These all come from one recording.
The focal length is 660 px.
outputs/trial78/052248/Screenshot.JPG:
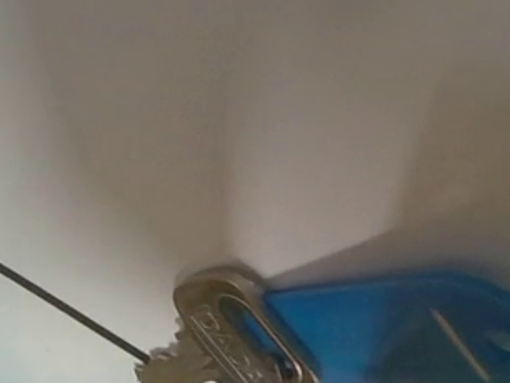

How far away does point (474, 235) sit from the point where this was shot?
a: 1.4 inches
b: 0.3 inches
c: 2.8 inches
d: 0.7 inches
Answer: c: 2.8 inches
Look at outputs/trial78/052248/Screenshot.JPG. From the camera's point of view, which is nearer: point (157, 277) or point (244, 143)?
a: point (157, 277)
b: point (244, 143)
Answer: b: point (244, 143)
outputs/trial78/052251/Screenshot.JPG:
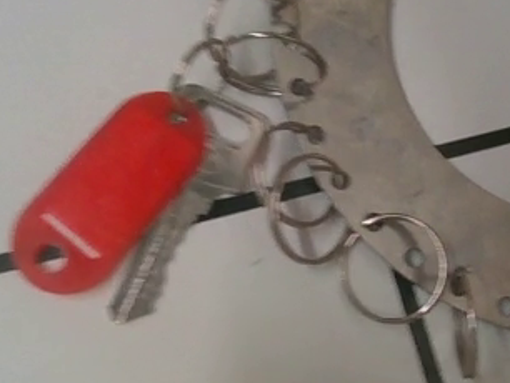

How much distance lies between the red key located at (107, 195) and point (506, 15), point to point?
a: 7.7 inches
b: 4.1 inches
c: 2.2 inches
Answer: b: 4.1 inches
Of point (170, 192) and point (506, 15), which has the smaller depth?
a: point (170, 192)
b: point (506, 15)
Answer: a: point (170, 192)
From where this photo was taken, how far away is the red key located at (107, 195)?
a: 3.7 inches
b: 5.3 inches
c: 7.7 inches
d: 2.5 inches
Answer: b: 5.3 inches
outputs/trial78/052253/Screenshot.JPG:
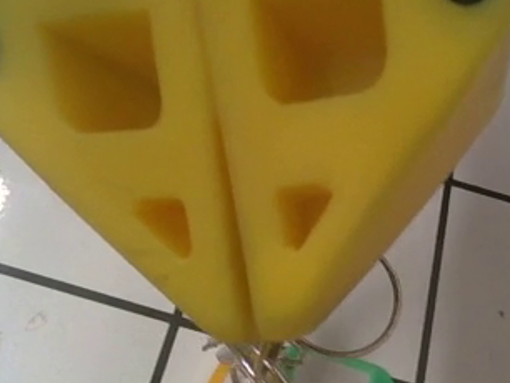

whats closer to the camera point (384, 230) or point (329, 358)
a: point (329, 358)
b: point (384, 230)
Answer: b: point (384, 230)
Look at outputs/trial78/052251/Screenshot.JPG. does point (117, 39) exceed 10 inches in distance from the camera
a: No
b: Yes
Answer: a: No
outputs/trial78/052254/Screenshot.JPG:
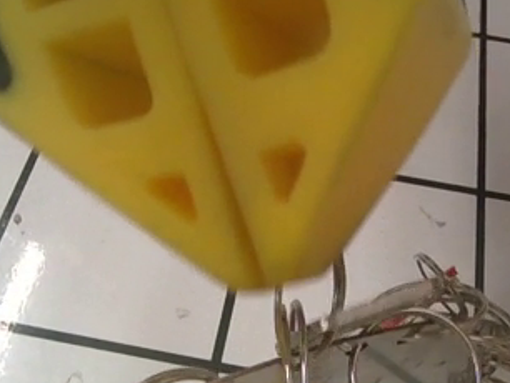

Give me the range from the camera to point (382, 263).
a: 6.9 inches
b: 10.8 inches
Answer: b: 10.8 inches
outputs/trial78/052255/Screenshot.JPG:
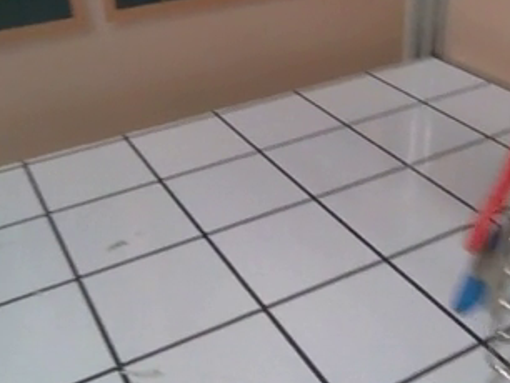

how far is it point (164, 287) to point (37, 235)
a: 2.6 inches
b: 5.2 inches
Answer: b: 5.2 inches
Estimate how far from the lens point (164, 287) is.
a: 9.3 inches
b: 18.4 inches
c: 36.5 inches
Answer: b: 18.4 inches
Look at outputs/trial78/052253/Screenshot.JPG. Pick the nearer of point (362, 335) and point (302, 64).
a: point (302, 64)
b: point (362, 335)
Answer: a: point (302, 64)
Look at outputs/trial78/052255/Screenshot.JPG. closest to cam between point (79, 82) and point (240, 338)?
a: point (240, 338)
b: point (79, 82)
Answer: a: point (240, 338)
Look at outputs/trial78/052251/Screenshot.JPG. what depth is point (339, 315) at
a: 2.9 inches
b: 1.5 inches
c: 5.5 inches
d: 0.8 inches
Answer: c: 5.5 inches
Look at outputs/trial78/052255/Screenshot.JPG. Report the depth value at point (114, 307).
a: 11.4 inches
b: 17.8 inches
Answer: b: 17.8 inches
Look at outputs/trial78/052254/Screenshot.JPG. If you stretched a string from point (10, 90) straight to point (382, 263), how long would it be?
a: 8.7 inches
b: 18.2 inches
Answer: a: 8.7 inches
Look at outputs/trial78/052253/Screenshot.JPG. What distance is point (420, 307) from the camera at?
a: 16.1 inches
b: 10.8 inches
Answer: b: 10.8 inches
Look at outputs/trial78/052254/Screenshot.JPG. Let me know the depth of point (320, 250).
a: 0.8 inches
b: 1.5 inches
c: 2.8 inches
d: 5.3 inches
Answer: c: 2.8 inches
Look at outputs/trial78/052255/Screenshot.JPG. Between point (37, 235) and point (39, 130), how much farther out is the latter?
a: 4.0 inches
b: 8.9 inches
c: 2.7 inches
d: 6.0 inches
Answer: d: 6.0 inches
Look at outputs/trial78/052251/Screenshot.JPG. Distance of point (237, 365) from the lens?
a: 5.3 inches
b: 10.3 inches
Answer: a: 5.3 inches
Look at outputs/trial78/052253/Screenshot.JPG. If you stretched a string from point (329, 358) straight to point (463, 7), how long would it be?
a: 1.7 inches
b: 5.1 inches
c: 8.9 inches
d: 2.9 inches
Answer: c: 8.9 inches
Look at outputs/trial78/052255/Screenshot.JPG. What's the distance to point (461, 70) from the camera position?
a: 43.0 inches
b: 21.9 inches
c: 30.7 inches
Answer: c: 30.7 inches
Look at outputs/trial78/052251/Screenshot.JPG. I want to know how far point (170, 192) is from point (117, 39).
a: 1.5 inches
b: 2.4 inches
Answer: a: 1.5 inches
